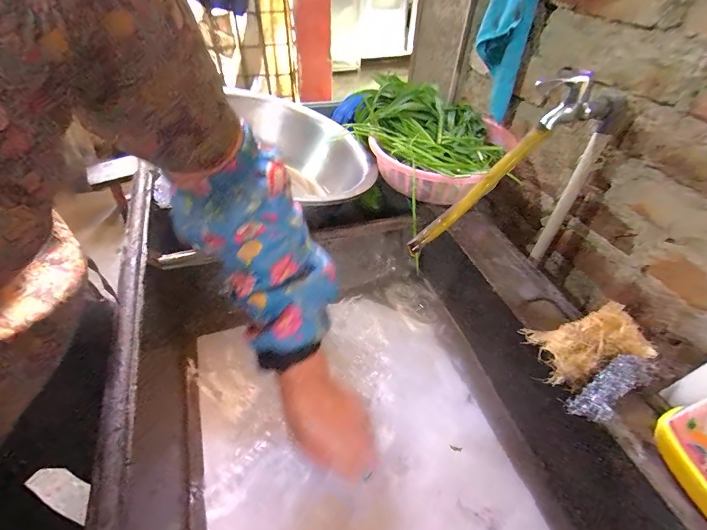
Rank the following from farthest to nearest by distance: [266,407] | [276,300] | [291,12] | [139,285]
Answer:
[291,12], [266,407], [139,285], [276,300]

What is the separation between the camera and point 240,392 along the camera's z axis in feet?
1.671

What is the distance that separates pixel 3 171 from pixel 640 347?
21.06 inches

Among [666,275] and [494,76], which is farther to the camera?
[494,76]

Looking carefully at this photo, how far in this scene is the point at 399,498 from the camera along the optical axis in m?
0.440

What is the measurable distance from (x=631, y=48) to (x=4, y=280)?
700 millimetres

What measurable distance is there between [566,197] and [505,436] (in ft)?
1.314

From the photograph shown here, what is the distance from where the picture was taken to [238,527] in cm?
41.1

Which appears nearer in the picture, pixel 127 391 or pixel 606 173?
pixel 127 391

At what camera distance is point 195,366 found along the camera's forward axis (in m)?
0.534

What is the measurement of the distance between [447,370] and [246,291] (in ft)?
1.214

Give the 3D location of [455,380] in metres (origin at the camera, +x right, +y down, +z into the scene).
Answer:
(0.160, 0.180, 0.540)

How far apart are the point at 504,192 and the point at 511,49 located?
0.257 m

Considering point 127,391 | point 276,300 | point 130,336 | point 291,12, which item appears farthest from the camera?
point 291,12

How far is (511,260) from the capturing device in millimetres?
529

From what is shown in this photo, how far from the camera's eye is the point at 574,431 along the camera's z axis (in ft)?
1.432

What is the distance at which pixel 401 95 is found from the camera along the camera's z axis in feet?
2.140

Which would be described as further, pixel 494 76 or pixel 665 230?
pixel 494 76

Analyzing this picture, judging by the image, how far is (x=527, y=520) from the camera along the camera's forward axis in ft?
1.404

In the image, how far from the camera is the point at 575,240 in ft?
1.950

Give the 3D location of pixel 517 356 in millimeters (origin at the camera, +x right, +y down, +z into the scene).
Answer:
(242, 135, 511)

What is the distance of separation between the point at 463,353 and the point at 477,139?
387mm

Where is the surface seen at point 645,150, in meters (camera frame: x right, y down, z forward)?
(0.393, -0.154, 0.465)
